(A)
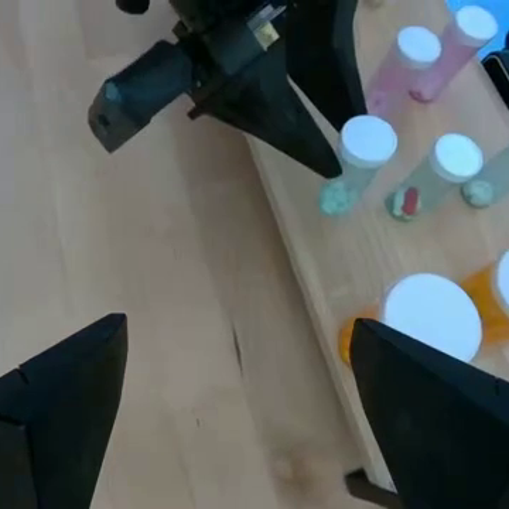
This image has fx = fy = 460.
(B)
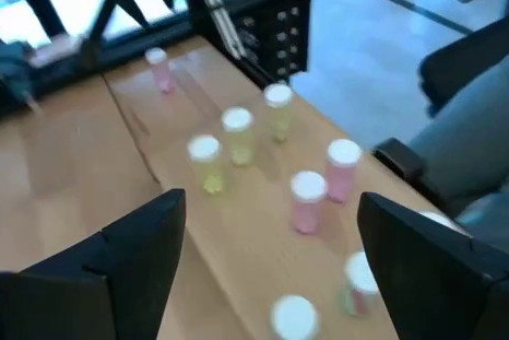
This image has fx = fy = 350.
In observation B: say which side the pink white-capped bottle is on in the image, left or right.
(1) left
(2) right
1
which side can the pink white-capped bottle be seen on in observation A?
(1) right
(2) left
1
